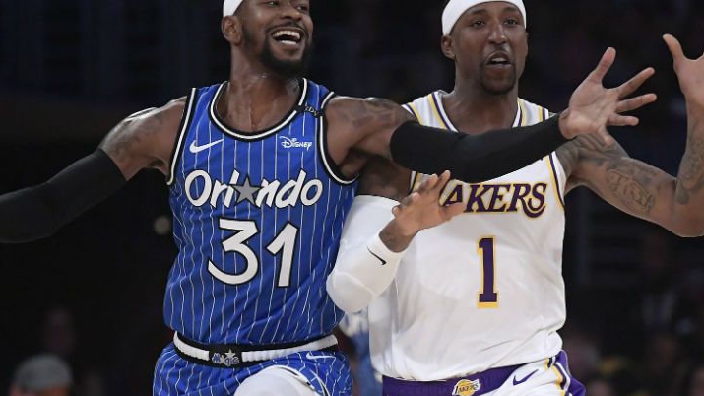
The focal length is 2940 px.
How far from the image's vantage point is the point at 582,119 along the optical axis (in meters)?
9.50

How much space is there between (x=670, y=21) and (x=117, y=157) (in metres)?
14.2

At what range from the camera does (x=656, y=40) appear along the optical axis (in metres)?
24.0

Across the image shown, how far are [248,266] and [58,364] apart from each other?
6.84m

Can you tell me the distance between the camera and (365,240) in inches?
408

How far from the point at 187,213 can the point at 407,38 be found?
14308 mm

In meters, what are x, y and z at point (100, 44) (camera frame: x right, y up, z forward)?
(-1.98, 1.21, 23.23)

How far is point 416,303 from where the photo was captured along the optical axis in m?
11.0

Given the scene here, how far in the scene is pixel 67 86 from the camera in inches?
951

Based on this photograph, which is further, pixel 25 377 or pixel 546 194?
pixel 25 377

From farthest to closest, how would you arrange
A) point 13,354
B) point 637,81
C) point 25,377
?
point 13,354, point 25,377, point 637,81

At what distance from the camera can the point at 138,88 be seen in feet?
82.2

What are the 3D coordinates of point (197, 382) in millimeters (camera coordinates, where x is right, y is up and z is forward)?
(-559, -667, 10637)

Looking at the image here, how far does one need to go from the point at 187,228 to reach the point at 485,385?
1240 mm

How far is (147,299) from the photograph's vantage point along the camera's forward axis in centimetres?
2346

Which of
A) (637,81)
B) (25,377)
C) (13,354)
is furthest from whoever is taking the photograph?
(13,354)

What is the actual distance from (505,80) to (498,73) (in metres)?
0.05

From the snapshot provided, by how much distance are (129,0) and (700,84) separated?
15.5 meters

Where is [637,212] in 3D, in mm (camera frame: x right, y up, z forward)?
(1046, -52, 10757)

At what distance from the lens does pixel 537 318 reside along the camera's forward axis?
35.6 feet

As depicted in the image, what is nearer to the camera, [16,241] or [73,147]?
[16,241]

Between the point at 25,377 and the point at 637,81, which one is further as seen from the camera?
the point at 25,377

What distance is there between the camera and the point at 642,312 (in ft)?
65.7
